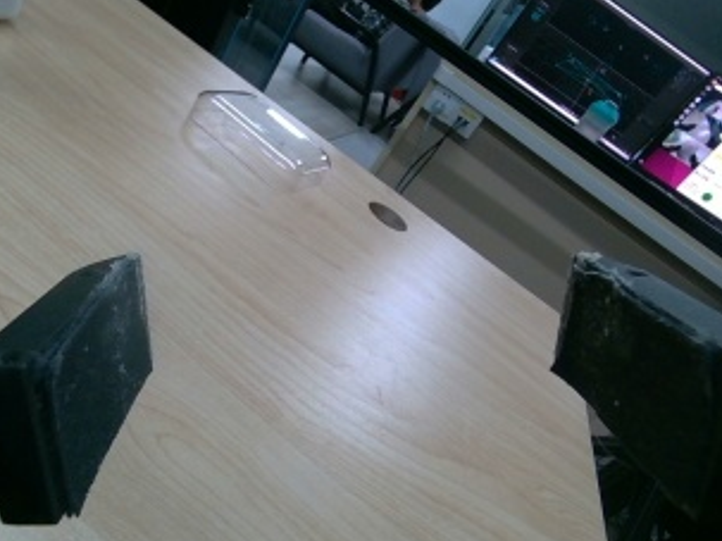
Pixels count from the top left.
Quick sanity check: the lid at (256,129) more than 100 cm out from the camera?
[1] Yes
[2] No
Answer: [2]
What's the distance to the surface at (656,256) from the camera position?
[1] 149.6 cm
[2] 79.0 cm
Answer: [1]
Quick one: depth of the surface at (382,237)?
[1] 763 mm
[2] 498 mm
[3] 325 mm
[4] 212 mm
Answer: [2]
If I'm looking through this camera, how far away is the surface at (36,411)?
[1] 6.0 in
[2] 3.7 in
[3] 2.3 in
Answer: [3]
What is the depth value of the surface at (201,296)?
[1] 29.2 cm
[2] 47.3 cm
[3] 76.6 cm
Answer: [1]
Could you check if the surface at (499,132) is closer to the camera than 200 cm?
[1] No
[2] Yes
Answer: [2]
